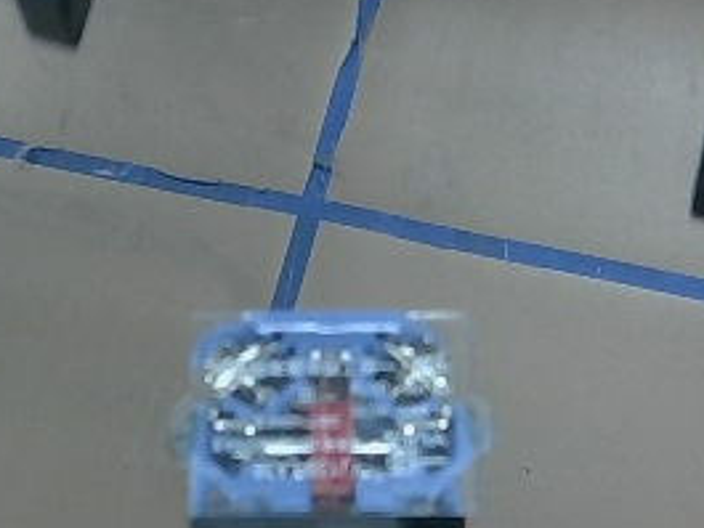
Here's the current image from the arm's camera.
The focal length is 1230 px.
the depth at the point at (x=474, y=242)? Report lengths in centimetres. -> The point at (x=474, y=242) sits about 53.0 centimetres away.
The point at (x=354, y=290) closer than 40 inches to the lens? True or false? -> True.
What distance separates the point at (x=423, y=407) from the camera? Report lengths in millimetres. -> Somewhere near 160 millimetres.
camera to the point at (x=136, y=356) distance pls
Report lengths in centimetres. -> It's roughly 50.3 centimetres from the lens.
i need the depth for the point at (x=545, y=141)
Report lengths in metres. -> The point at (x=545, y=141) sits about 0.554 metres away.
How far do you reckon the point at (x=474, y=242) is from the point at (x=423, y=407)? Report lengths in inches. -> Around 14.7 inches.
